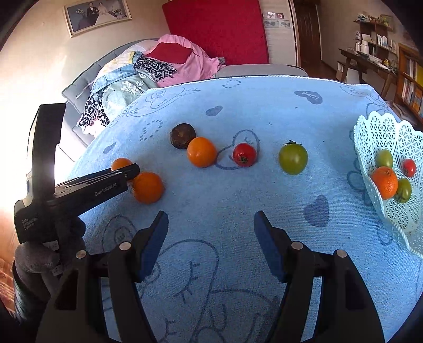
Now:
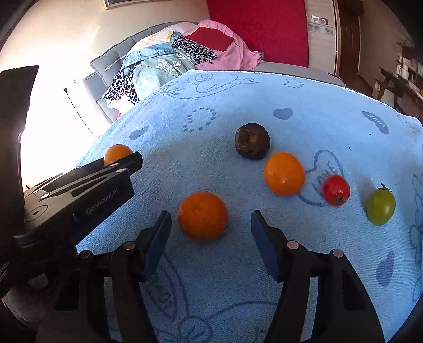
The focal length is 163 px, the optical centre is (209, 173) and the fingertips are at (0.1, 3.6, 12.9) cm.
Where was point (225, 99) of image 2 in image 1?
[170, 110]
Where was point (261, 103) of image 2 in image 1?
[198, 106]
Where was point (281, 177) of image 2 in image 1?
[195, 153]
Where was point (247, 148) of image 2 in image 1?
[178, 141]
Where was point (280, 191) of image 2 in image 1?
[197, 163]
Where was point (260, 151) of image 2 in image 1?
[187, 141]
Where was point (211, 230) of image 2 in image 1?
[150, 193]
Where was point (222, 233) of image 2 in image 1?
[158, 194]
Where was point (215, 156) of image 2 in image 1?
[159, 152]
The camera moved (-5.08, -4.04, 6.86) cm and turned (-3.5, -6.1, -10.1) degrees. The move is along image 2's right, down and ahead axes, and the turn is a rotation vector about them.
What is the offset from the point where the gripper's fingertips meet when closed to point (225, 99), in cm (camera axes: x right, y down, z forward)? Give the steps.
Match in image 1: (170, 110)
Lens distortion: too large to triangulate
Depth ≈ 26.8 cm
Right of the camera ≈ 2.8 cm
Down from the camera ≈ -13.0 cm
From the fingertips = (right, down, depth) − fingertips = (2.8, -13.0, 26.8) − (0.1, 3.6, 12.9) = (2.7, -16.6, 13.9) cm
If I closed now, would that point be between the fingertips? no
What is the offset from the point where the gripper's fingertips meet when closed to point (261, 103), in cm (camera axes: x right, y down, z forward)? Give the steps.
Match in image 1: (198, 106)
Lens distortion: too large to triangulate
Depth ≈ 24.7 cm
Right of the camera ≈ 8.7 cm
Down from the camera ≈ -11.9 cm
From the fingertips = (right, down, depth) − fingertips = (8.7, -11.9, 24.7) − (0.1, 3.6, 12.9) = (8.6, -15.5, 11.8) cm
If I closed now, would that point be between the fingertips? no
